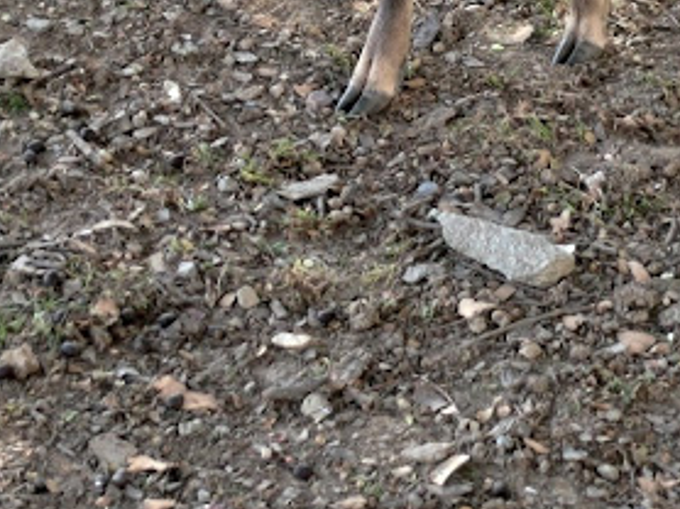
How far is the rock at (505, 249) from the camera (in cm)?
449.2
